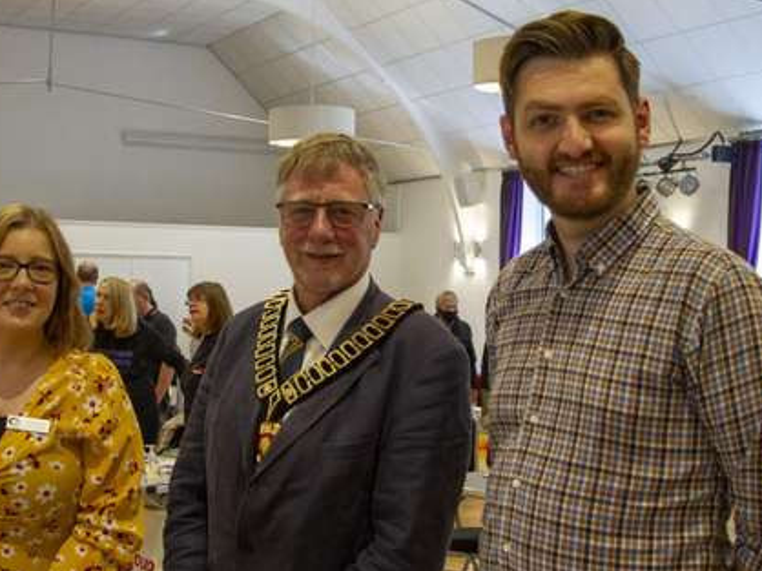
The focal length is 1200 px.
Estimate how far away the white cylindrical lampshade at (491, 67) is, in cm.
843.8
